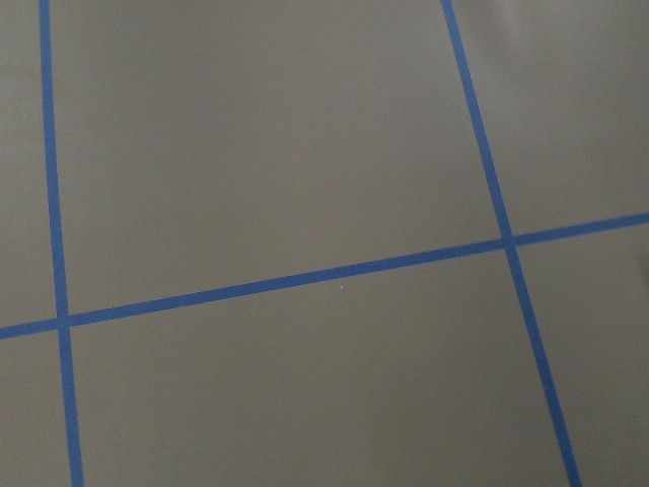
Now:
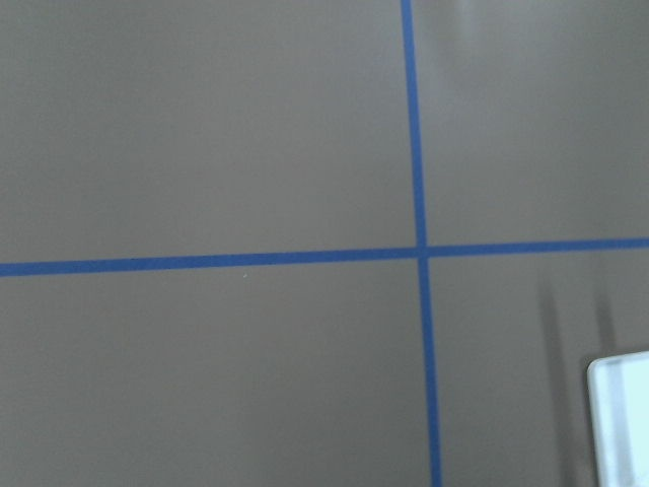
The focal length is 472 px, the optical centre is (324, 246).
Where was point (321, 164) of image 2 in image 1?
[396, 175]
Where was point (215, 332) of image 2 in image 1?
[322, 343]
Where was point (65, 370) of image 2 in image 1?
[195, 393]
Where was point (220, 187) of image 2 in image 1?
[307, 210]
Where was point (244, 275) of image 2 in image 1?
[341, 287]
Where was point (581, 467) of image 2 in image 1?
out of view
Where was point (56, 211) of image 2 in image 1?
[171, 253]
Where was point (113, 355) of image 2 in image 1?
[234, 375]
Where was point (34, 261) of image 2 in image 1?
[158, 299]
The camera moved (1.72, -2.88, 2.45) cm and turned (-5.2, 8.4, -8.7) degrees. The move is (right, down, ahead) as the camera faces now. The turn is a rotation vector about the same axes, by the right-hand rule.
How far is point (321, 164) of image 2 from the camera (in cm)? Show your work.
In image 1: (396, 175)
Lens distortion: small
Corrected for the turn = (396, 175) rotated by (5.2, -8.4, 8.7) degrees = (340, 138)
Disparity in y = 138 - 164 = -26 px
Pixels from centre = 138 - 246 = -108 px
Depth = (focal length * move down - pixels from centre * move ahead) / disparity = (472 * (-2.88) - (-108) * 2.45) / (-26) = (-1359.36 - (-264.6)) / (-26) = -1094.76 / (-26) = 42.1 cm
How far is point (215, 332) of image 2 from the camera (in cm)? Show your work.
In image 1: (322, 343)
Lens distortion: small
Corrected for the turn = (322, 343) rotated by (5.2, -8.4, 8.7) degrees = (242, 293)
Disparity in y = 293 - 332 = -39 px
Pixels from centre = 293 - 246 = 47 px
Depth = (focal length * move down - pixels from centre * move ahead) / disparity = (472 * (-2.88) - 47 * 2.45) / (-39) = (-1359.36 - 115.15) / (-39) = -1474.51 / (-39) = 37.8 cm
